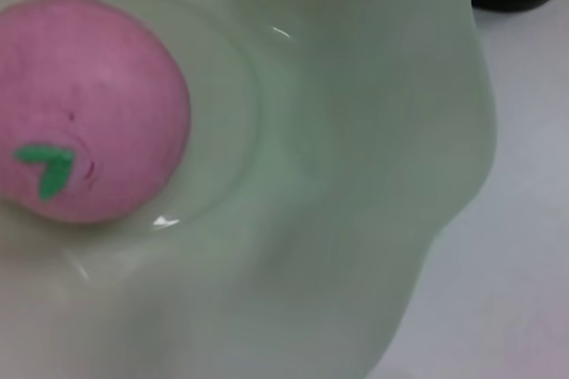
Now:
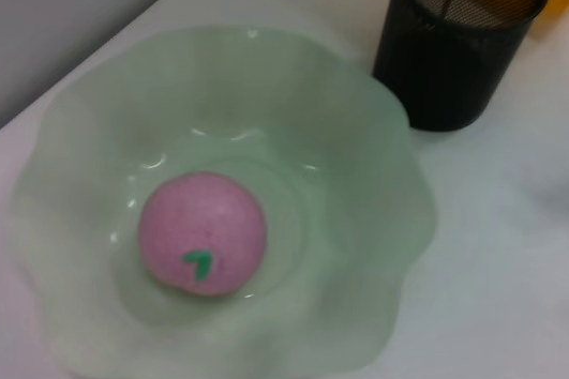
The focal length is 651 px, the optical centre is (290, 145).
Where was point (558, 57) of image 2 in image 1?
out of view
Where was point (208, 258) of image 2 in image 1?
[65, 160]
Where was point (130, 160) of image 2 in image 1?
out of view
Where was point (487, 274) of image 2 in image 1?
[530, 244]
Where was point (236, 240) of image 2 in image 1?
[126, 135]
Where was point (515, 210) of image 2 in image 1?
out of view
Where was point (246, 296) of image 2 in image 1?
[142, 227]
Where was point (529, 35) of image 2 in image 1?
out of view
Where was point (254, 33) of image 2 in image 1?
out of view
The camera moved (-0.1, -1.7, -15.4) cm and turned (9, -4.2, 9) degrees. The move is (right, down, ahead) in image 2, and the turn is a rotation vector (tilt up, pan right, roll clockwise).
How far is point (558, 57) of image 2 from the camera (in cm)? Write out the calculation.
Match in image 1: out of view, so can't triangulate
Depth by eye: about 46.0 cm
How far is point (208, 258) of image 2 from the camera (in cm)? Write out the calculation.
Match in image 1: (65, 160)
Lens distortion: small
Without the rotation = (65, 160) rotated by (-9, 4.2, -9) degrees = (126, 293)
Shift in x = 126 - 208 = -82 px
Pixels from centre = 126 - 290 = -164 px
Depth = (focal length * move right - pixels from centre * move ahead) / shift = (651 * (-0.1) - (-164) * (-15.4)) / (-82) = (-65.1 - 2525.6) / (-82) = -2590.7 / (-82) = 31.6 cm
